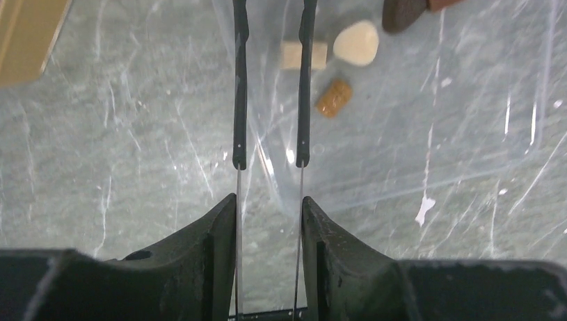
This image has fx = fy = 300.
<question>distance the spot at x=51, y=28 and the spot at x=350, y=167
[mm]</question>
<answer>267</answer>
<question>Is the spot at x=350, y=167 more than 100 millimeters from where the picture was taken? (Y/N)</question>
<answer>Y</answer>
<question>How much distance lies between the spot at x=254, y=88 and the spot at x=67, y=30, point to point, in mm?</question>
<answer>148</answer>
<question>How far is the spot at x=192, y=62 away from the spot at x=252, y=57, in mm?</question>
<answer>49</answer>
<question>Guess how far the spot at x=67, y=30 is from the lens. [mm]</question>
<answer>229</answer>
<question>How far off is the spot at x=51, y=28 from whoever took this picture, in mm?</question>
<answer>221</answer>
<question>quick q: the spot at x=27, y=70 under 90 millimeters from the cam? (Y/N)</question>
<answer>N</answer>
